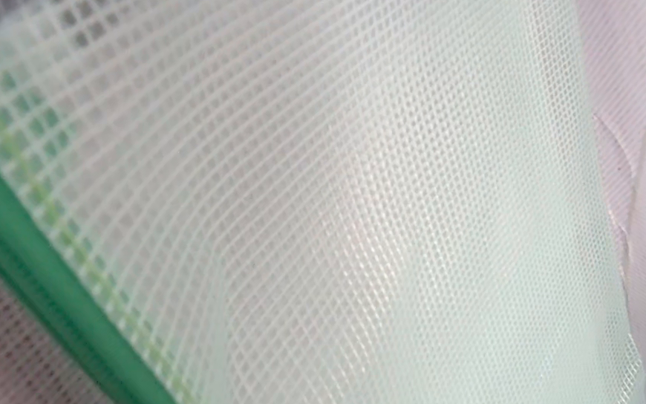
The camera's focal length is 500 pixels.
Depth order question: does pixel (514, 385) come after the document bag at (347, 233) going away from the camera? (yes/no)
Yes

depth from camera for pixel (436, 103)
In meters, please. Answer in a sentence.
In camera coordinates, pixel (436, 103) has a depth of 0.146 m.

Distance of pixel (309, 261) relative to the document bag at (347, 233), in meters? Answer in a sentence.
Measured in 3D, the distance from the document bag at (347, 233) to pixel (309, 261) is 0.012 m.

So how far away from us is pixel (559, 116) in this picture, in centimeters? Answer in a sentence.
The distance from the camera to pixel (559, 116) is 22.4 cm.

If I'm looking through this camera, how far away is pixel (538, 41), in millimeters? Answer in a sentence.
Seen from the camera, pixel (538, 41) lies at a depth of 209 mm.

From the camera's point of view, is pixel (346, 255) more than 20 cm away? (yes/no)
No

